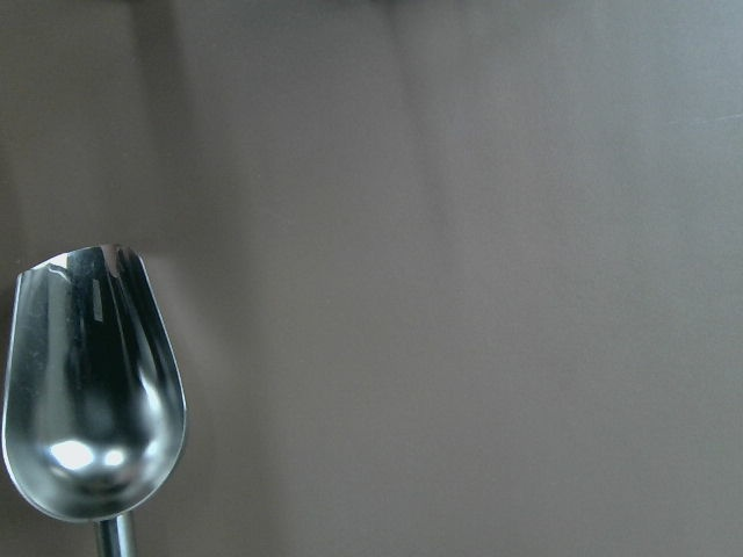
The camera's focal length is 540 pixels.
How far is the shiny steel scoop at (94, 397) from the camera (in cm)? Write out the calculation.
Actual size: about 14.9 cm
Opposite edges: (89, 519), (102, 246)
Size in pixels = sqrt((102 - 89)^2 + (519 - 246)^2) = 273 px
Depth = focal length * actual size / size in pixels = 540 * 14.9 / 273 = 29.5 cm
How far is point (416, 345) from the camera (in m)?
0.33
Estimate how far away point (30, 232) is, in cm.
31.7
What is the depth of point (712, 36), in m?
0.34
